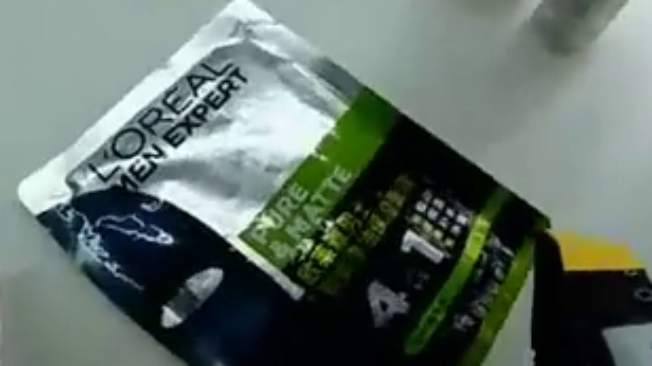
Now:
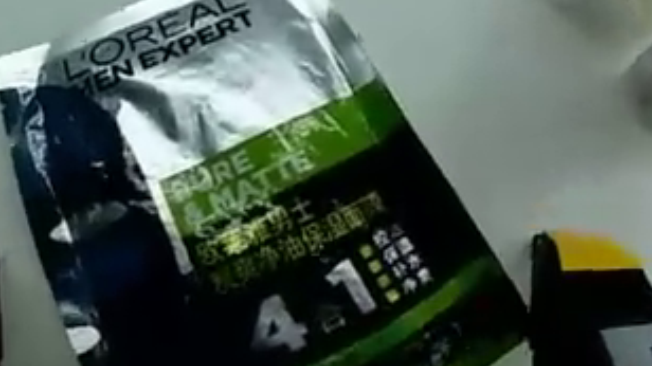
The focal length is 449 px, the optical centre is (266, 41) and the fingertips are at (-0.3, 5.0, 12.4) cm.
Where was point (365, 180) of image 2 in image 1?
[392, 168]
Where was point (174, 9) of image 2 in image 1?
[171, 86]
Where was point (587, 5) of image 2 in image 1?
out of view
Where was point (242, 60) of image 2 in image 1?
[256, 111]
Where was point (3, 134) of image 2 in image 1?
[63, 255]
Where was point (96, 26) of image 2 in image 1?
[102, 124]
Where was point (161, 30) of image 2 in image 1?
[170, 108]
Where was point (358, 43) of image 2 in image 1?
[336, 65]
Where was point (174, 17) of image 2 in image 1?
[175, 93]
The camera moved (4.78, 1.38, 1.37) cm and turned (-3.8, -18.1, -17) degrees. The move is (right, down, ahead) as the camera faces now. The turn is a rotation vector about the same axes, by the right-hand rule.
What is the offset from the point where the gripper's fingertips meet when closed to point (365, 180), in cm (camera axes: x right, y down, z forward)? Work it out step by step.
Same point in image 1: (392, 168)
Lens distortion: small
Without the rotation = (392, 168) rotated by (3.8, 18.1, 17) degrees = (512, 209)
Shift in x = 512 − 365 = 147 px
Pixels from centre = 512 − 266 = 246 px
Depth = (focal length × move right − pixels from centre × move ahead) / shift = (449 × 4.78 − 246 × 1.37) / 147 = (2146.22 − 337.02) / 147 = 1809.2 / 147 = 12.3 cm
Right of the camera ≈ 2.9 cm
Down from the camera ≈ 4.0 cm
From the fingertips = (right, down, depth) − fingertips = (2.9, 4.0, 12.3) − (-0.3, 5.0, 12.4) = (3.2, -1.0, -0.1) cm
Is that point where the fingertips would close? maybe
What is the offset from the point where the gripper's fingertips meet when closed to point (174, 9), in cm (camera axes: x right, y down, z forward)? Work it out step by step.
Same point in image 1: (171, 86)
Lens distortion: small
Without the rotation = (171, 86) rotated by (3.8, 18.1, 17) degrees = (308, 47)
Shift in x = 308 − 174 = 134 px
Pixels from centre = 308 − 266 = 42 px
Depth = (focal length × move right − pixels from centre × move ahead) / shift = (449 × 4.78 − 42 × 1.37) / 134 = (2146.22 − 57.54) / 134 = 2088.68 / 134 = 15.6 cm
Right of the camera = (x − centre x) × depth / focal length = (174 − 266) × 15.6 / 449 = -3.2 cm
Down from the camera = (y − centre y) × depth / focal length = (9 − 41) × 15.6 / 449 = -1.1 cm
From the fingertips = (right, down, depth) − fingertips = (-3.2, -1.1, 15.6) − (-0.3, 5.0, 12.4) = (-2.9, -6.1, 3.2) cm
Is that point where the fingertips would close? no
